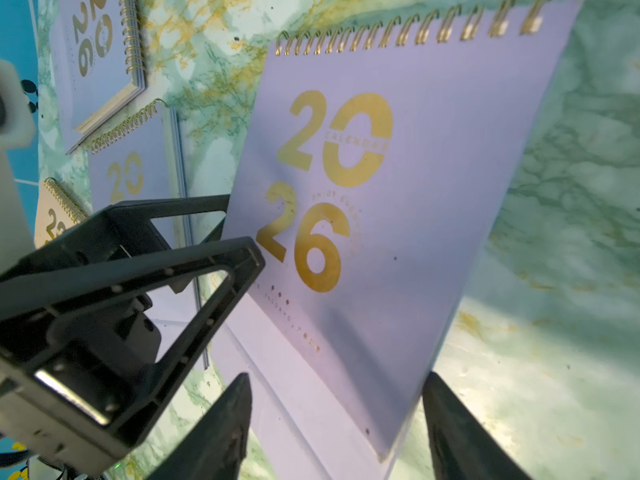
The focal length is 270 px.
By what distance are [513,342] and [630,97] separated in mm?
96

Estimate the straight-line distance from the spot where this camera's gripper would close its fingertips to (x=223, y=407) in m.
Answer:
0.036

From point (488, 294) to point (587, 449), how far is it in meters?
0.065

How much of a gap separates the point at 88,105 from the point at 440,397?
0.411m

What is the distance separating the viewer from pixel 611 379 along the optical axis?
0.325 ft

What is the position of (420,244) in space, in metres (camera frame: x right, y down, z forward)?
(0.038, 0.001, 0.098)

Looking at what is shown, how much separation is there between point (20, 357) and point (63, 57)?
40.9 cm

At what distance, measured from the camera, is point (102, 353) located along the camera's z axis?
10.1 cm

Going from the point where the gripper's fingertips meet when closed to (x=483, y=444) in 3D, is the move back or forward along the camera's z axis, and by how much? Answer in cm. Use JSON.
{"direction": "back", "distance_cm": 3.4}

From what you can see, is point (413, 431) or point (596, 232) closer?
point (596, 232)

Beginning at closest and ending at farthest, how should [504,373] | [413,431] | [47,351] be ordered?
[47,351]
[504,373]
[413,431]

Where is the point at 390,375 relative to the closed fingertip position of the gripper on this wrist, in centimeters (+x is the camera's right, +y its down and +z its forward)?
(2.4, 0.0, 0.8)

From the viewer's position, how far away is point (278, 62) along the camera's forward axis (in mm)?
159

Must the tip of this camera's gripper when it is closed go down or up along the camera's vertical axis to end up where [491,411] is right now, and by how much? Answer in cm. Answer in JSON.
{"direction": "down", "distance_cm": 2.4}

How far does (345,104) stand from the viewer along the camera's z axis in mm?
116

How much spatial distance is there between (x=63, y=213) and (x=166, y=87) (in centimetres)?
24.2

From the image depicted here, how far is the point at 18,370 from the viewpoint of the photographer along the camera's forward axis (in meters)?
0.085

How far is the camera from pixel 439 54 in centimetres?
9.3

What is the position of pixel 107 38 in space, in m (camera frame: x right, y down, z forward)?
(-0.210, -0.186, 0.269)

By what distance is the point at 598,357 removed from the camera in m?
0.100

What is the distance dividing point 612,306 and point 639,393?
30mm

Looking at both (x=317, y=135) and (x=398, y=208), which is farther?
(x=317, y=135)

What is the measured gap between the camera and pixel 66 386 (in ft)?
0.306

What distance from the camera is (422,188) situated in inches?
3.82

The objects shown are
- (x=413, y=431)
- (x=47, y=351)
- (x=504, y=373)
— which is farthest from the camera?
(x=413, y=431)

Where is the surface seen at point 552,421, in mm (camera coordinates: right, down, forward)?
(97, 70, 109)

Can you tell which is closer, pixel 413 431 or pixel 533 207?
pixel 533 207
